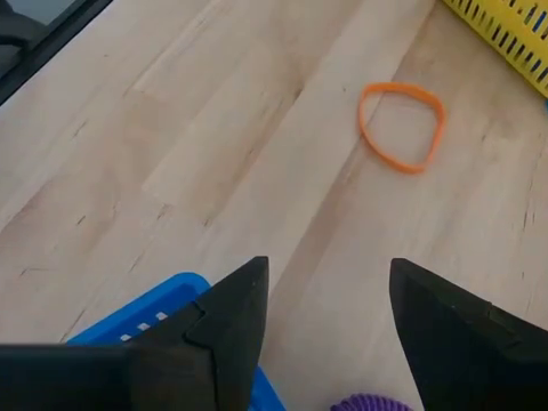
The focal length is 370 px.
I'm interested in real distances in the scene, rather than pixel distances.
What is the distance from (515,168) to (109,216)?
23.7 cm

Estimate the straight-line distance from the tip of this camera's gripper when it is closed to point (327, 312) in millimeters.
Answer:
84

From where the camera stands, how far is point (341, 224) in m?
0.20

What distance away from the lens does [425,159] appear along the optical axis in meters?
0.22

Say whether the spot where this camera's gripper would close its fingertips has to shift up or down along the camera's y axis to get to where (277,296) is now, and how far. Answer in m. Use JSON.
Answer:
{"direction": "down", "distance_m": 0.027}

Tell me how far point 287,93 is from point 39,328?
0.18 meters

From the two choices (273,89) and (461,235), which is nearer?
(461,235)

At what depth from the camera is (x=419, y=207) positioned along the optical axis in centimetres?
20.4

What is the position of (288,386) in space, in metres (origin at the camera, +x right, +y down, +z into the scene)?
(0.007, 0.085, 0.171)

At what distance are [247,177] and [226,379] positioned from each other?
154 millimetres

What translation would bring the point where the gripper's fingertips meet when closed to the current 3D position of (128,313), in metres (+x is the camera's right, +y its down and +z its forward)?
(-0.068, 0.018, 0.022)

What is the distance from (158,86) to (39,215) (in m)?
0.10

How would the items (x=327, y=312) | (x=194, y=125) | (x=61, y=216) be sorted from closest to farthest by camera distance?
(x=327, y=312), (x=61, y=216), (x=194, y=125)

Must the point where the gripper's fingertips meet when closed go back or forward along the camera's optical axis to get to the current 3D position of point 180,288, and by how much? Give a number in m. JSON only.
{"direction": "forward", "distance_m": 0.025}

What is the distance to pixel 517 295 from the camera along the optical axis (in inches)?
7.28

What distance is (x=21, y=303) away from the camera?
0.19 metres

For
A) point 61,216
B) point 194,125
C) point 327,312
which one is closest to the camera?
point 327,312

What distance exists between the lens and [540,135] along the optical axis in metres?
0.22

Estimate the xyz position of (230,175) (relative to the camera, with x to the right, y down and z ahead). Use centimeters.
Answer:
(-2.4, -1.7, 21.3)

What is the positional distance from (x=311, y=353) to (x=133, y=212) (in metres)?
0.12

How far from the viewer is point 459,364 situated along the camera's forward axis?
0.217 ft

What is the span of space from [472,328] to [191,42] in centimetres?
24.5

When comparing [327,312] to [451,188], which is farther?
[451,188]

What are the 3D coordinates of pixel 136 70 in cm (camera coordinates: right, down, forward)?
(-8.7, -8.6, 24.1)

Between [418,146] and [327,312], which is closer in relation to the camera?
[327,312]

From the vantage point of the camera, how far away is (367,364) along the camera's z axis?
0.17m

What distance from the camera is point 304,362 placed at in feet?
0.57
